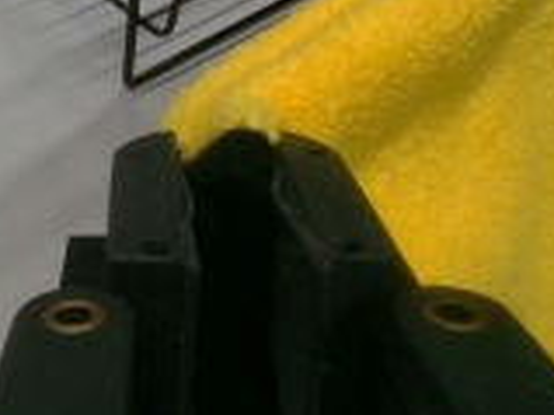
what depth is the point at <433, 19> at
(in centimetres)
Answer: 13.9 cm
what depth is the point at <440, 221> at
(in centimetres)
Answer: 15.7 cm
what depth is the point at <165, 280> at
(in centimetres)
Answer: 7.4 cm
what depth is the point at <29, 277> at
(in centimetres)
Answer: 23.0 cm
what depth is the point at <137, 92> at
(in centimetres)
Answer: 29.4 cm
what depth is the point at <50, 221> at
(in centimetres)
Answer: 24.5 cm
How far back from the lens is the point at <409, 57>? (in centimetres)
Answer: 13.5 cm
